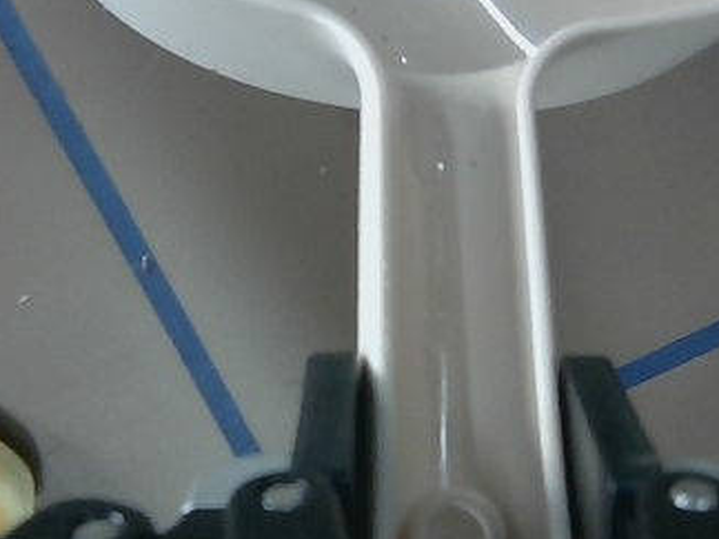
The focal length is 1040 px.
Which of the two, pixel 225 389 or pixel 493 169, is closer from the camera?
pixel 493 169

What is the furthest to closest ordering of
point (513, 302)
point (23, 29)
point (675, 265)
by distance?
point (675, 265) → point (23, 29) → point (513, 302)

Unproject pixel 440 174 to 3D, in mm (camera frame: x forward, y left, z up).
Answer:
(160, -13, 15)

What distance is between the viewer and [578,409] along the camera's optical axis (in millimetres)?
135

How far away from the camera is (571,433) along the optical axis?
0.460ft

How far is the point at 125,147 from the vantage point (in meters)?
0.368

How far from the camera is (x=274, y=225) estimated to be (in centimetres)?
37.7

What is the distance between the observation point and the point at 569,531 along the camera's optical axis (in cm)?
14.0

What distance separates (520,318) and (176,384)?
26.0 centimetres

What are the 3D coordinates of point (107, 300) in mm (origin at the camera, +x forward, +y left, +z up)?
(383, 92, -11)

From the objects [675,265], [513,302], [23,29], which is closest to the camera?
[513,302]

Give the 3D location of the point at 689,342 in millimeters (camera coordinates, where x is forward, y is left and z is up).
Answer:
(392, -124, -28)

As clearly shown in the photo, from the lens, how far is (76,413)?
1.294 ft

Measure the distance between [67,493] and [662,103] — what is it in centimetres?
26.4

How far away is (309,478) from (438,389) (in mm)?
43

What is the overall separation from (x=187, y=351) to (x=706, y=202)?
19.9 cm

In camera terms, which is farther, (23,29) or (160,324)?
(160,324)

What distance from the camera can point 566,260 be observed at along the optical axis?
38.2 cm

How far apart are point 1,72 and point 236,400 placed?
0.145 m

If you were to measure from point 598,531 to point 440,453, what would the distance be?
0.030 m

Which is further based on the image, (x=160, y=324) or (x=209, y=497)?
(x=160, y=324)

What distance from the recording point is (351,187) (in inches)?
14.71

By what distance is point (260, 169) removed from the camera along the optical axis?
37.1 centimetres
